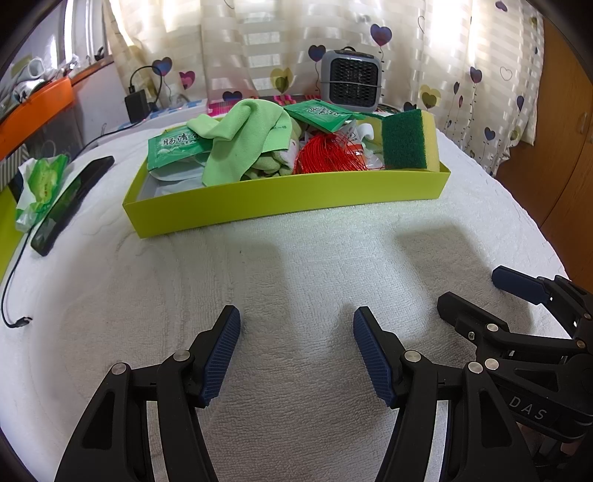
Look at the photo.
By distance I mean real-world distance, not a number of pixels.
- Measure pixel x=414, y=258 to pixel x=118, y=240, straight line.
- 235 millimeters
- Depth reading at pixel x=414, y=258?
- 150 millimeters
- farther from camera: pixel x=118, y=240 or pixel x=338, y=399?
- pixel x=118, y=240
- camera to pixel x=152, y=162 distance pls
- 157 millimeters
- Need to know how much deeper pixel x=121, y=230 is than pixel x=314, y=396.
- 61 millimeters
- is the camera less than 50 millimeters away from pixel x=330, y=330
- no
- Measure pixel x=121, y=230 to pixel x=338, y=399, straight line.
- 205 millimeters
